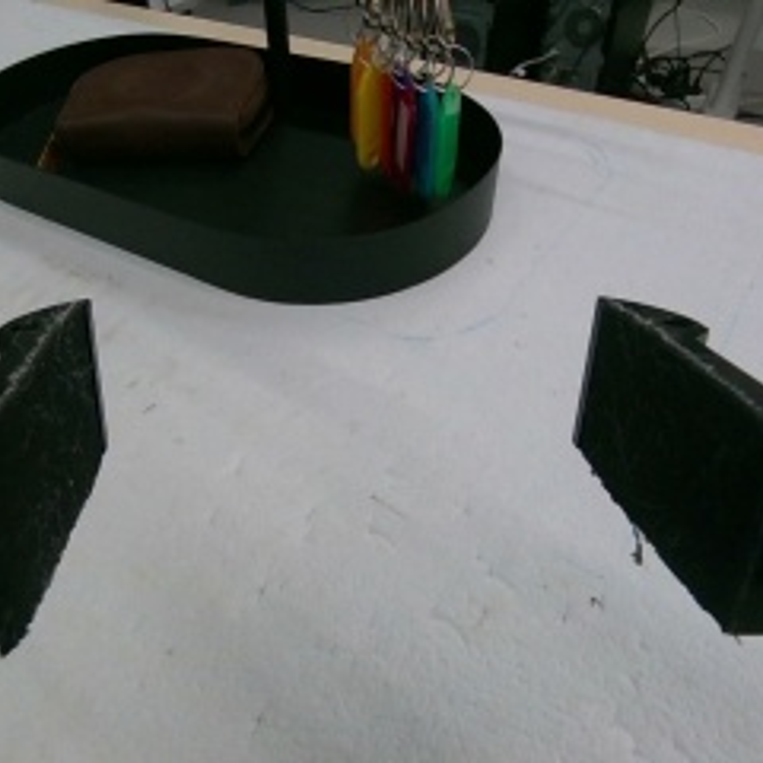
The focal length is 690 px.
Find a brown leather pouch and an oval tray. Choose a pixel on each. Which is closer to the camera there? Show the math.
Brown leather pouch: pixel (170, 103), depth ~ 34.8 cm
Oval tray: pixel (329, 246), depth ~ 24.9 cm
Comparison: 24.9 < 34.8
Answer: oval tray
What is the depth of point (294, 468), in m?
0.21
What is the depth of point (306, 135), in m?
0.37
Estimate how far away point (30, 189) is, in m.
0.32
